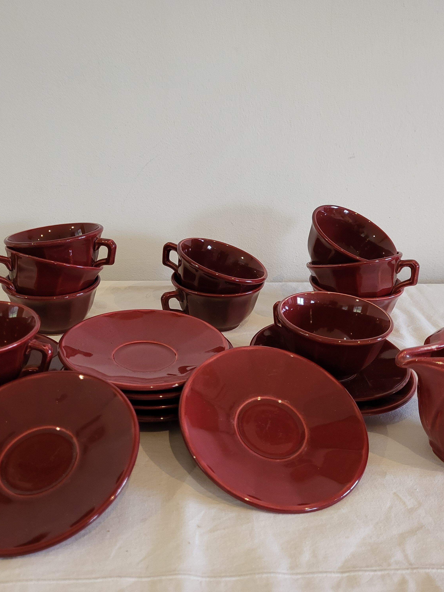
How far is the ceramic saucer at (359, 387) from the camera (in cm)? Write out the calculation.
Edges: (251, 345), (399, 367)
Physical size ≈ 13.9 cm
Size in the image = √((399 - 251)² + (367 - 345)²) = 150 px
Focal length ≈ 590 px
Distance from the camera = focal length · physical size / size in the image = 590 · 13.9 / 150 = 54.7 cm
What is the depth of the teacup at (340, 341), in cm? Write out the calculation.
Edges: (275, 303), (372, 361)
Physical size ≈ 10.3 cm
Size in the image = √((372 - 275)² + (361 - 303)²) = 113 px
Distance from the camera = focal length · physical size / size in the image = 590 · 10.3 / 113 = 53.8 cm
